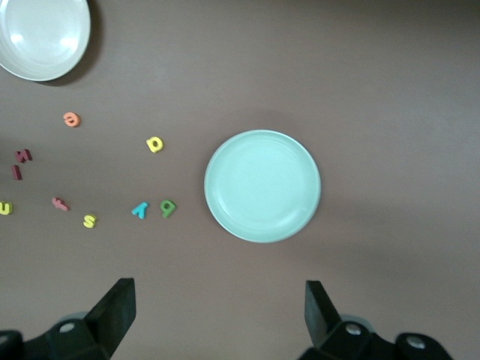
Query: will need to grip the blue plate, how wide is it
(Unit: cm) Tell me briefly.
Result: Side to side, the width of the blue plate is about 20.0 cm.
